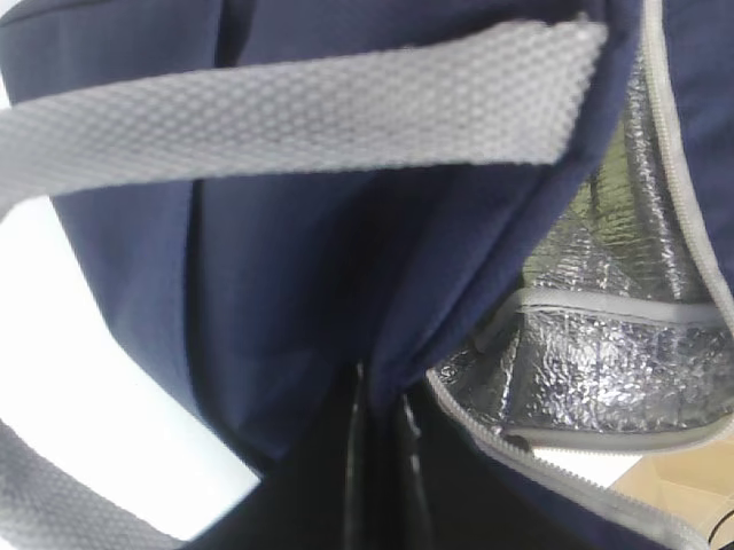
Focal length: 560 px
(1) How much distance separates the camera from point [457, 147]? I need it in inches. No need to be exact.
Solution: 4 in, roughly.
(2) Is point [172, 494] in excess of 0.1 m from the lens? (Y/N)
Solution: Y
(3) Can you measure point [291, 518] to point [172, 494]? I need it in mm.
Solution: It's about 227 mm.
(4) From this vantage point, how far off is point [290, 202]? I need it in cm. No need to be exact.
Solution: 11 cm from the camera.
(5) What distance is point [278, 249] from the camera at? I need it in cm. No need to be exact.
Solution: That's 12 cm.
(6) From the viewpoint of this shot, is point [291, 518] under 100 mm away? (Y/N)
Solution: Y
